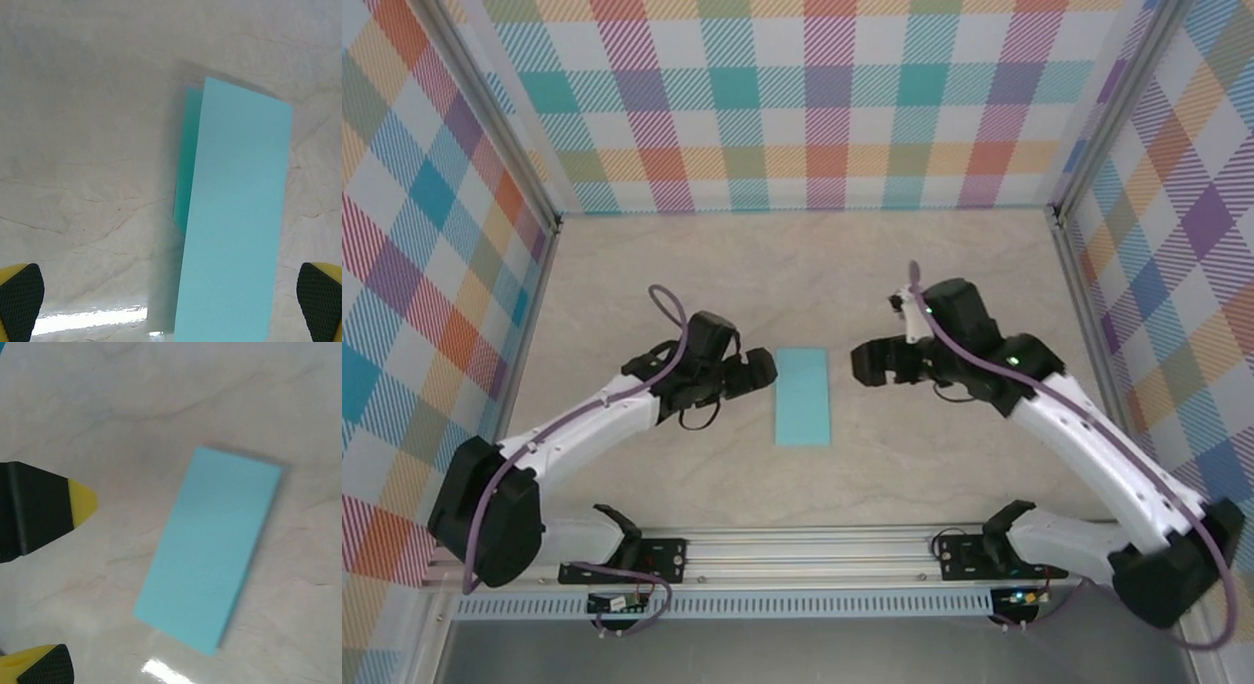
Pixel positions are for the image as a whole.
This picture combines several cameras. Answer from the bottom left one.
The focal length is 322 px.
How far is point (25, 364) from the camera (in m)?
0.560
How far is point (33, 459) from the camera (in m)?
0.494
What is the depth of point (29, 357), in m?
0.559
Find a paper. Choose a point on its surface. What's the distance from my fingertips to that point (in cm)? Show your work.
Where the fingertips would meet: pixel (210, 659), depth ≈ 9.3 cm
Paper: pixel (210, 546), depth ≈ 33.1 cm
Forward = object depth − fingertip depth = 33.1 − 9.3 = 23.8 cm
Right of the fingertips ≈ 0.3 cm
Down from the fingertips ≈ -2.7 cm
Distance = √(forward² + right² + down²) = √(23.8² + 0.3² + (-2.7)²) = 24.0 cm
